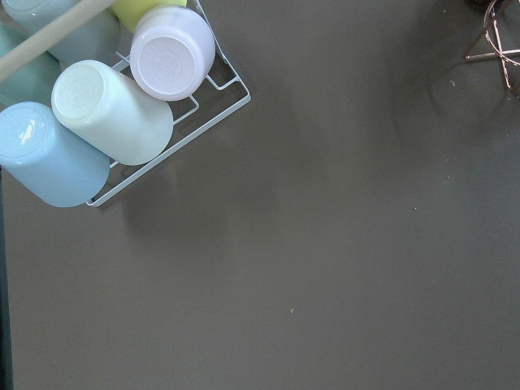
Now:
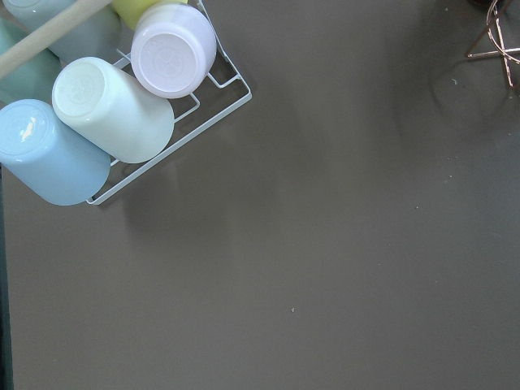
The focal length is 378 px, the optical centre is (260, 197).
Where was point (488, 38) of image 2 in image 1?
[486, 40]
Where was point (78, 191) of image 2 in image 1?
[77, 193]
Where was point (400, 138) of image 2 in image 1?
[399, 139]
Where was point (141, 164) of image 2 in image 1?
[141, 166]
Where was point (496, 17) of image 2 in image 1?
[494, 19]
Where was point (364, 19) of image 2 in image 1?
[362, 21]
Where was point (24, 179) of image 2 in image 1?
[24, 182]
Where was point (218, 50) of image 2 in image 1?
[217, 53]
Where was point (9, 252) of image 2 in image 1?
[9, 253]
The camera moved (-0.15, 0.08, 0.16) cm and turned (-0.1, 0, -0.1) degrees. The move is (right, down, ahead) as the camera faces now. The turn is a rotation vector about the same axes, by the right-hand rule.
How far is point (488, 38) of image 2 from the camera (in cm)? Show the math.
Same point in image 1: (486, 40)
Lens distortion: small
Without the rotation = (486, 40) rotated by (0.1, 0, 0.1) degrees = (486, 40)
Shift in x = 486 - 488 = -2 px, too small to triangulate
Depth ≈ 41.7 cm
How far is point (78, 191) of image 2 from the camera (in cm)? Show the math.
Same point in image 1: (77, 193)
Lens distortion: small
Without the rotation = (77, 193) rotated by (0.1, 0, 0.1) degrees = (77, 192)
Shift in x = 77 - 78 = -1 px, too small to triangulate
Depth ≈ 33.5 cm
